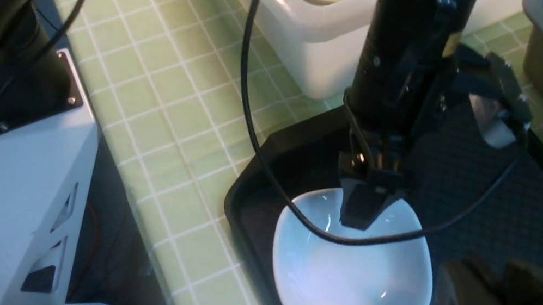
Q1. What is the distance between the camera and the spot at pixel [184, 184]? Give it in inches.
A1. 18.2 inches

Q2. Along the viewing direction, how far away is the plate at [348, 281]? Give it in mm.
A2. 404 millimetres

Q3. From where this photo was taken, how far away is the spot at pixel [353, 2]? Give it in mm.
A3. 385 millimetres

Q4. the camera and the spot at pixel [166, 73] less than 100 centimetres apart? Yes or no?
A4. yes

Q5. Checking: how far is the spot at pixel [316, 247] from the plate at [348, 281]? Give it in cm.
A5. 3.9 centimetres

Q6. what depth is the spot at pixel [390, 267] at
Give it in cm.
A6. 40.5 centimetres

